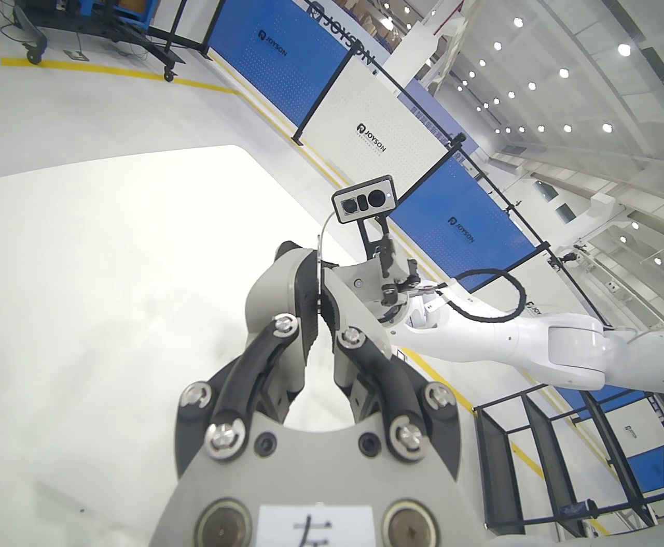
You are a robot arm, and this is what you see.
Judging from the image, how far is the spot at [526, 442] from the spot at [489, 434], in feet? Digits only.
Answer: 3.1
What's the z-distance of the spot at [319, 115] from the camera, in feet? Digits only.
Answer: 9.1
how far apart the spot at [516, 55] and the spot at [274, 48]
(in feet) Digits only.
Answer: 14.9
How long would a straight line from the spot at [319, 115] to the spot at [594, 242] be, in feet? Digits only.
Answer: 16.0
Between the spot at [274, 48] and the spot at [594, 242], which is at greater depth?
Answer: spot at [594, 242]
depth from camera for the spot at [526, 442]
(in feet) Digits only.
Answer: 7.4
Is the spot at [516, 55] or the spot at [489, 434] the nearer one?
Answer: spot at [489, 434]
